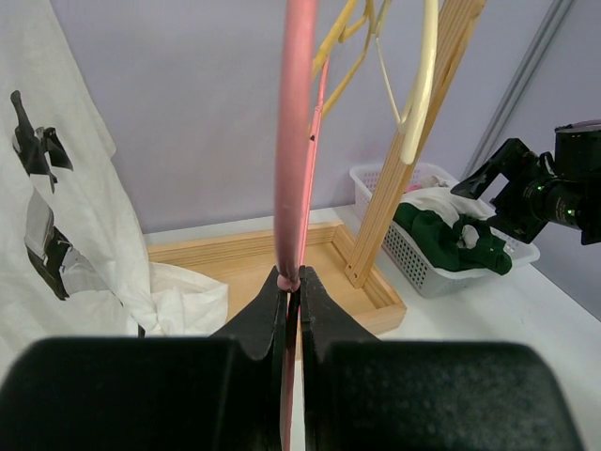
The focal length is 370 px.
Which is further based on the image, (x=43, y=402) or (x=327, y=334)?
(x=327, y=334)

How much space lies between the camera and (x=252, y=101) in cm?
61.5

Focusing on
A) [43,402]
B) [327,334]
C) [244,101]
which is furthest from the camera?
[244,101]

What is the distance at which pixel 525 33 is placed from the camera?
78.6 cm

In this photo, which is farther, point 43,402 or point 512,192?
point 512,192

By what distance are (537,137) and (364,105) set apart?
0.452 metres

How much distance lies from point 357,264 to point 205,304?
270 millimetres

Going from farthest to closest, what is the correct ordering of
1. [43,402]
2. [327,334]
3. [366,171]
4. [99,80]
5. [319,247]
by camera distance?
[366,171] → [319,247] → [99,80] → [327,334] → [43,402]

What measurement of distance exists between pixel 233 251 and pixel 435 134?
0.558 meters

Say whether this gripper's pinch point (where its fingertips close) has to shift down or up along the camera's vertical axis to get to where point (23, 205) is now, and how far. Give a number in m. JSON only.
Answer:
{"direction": "up", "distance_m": 0.038}

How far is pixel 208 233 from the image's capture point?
71.8cm

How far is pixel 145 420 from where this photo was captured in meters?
0.030

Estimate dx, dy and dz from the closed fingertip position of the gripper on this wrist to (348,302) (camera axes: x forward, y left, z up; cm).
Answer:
(48.9, -8.4, -10.8)

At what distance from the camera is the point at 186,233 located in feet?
2.316

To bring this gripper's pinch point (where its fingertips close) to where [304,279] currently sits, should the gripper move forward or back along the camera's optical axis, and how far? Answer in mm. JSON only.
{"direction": "back", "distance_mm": 25}

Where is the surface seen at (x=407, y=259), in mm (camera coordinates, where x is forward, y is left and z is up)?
(688, -197, -58)

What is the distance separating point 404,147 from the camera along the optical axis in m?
0.260

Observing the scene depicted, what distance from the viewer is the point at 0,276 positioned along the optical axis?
0.812 feet

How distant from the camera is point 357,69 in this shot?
66.3cm

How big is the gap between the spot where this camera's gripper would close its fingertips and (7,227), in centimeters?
23.7

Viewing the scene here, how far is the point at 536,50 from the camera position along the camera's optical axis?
0.813m

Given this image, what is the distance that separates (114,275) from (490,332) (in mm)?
621

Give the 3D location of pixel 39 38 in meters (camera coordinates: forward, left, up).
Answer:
(0.358, 0.259, 0.188)

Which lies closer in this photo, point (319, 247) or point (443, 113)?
point (319, 247)

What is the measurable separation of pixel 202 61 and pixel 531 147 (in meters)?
0.774

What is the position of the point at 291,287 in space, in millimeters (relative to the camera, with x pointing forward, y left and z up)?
(115, 3, -18)

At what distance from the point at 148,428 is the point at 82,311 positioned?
389mm
